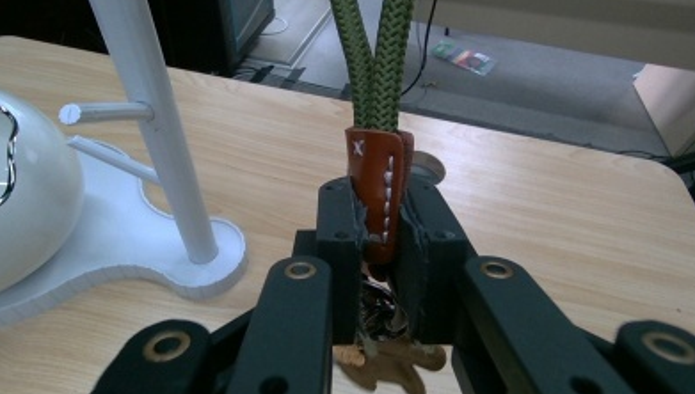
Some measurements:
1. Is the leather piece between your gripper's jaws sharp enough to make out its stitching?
Yes, the stitching is visible.
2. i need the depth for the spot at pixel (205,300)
~25.7 centimeters.
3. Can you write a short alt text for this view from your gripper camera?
A black robotic gripper holds a brown leather piece attached to a green braided cord above a light wooden table.
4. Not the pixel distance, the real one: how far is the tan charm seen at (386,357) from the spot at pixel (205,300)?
~18.6 centimeters.
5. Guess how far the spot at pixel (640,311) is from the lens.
~27.2 centimeters.
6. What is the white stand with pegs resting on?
A light wood-look tabletop.
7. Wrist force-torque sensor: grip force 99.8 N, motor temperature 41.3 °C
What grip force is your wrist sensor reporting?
99.8 N
